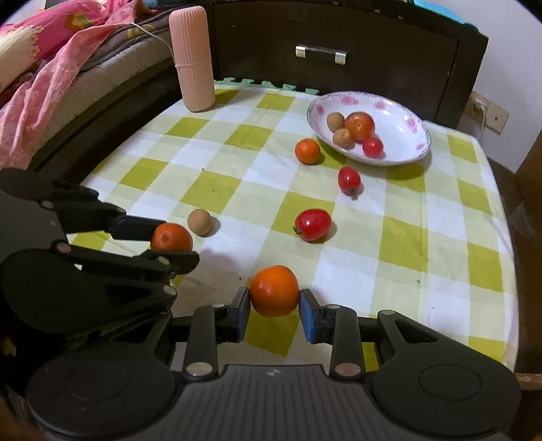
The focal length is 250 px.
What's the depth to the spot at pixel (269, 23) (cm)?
around 34.1 cm
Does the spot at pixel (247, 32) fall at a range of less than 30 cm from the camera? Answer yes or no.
no
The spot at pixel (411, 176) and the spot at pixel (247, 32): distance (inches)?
around 15.7 in
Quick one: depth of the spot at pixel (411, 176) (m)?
around 0.293 m
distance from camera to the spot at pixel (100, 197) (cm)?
around 28.3 cm
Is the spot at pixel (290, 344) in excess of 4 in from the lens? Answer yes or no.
yes
